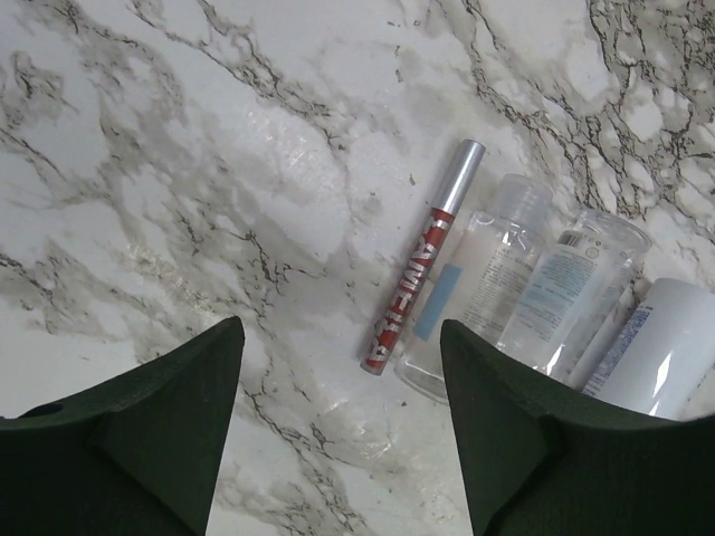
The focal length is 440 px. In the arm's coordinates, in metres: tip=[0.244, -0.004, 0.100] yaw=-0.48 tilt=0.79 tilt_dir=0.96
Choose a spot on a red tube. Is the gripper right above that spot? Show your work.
Red tube: at (429, 258)
Where the gripper would land: (326, 293)
Offset right in the image ≈ 0.053 m
Offset up in the image ≈ 0.020 m
Image right, in the arm's axes = (cos(yaw), sin(yaw)) = (cos(-0.48), sin(-0.48)) = (0.887, -0.462)
Image up, in the arm's axes = (-sin(yaw), cos(yaw)) = (0.462, 0.887)
Move = offset right × image right + offset up × image up = 0.053 × (0.887, -0.462) + 0.020 × (0.462, 0.887) = (0.056, -0.007) m
New position = tip + move = (0.244, -0.004) + (0.056, -0.007) = (0.300, -0.011) m
Distance to move = √(0.056² + (-0.007)²) = 0.056 m
Lined up (within 0.02 m)? 0.056 ≥ 0.02, so no
